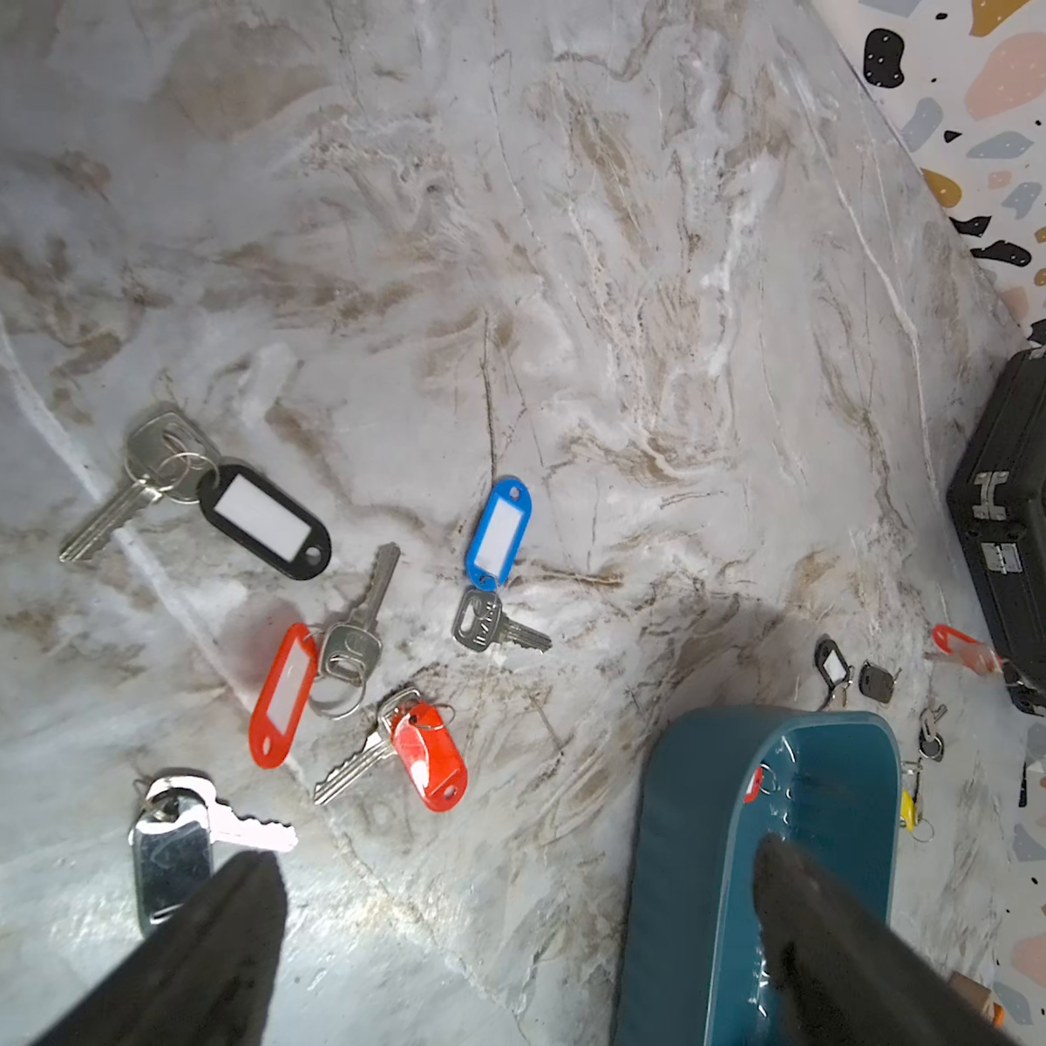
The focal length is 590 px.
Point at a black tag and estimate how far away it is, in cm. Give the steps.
Location: (247, 506)
Opposite edges: (246, 548), (285, 494)
Size in the image = √((285 − 246)² + (548 − 494)²) = 67 px
Physical size ≈ 2.2 cm
Distance from the camera = focal length × physical size / size in the image = 590 × 2.2 / 67 = 19.4 cm
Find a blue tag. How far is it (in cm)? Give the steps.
Location: (504, 520)
Opposite edges: (479, 588), (518, 481)
Size in the image = √((518 − 479)² + (588 − 481)²) = 114 px
Physical size ≈ 4.8 cm
Distance from the camera = focal length × physical size / size in the image = 590 × 4.8 / 114 = 24.8 cm
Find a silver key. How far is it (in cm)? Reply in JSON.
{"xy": [486, 626], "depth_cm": 25.6}
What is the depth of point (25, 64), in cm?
16.6
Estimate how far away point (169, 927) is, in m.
0.07
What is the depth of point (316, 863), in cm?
22.0
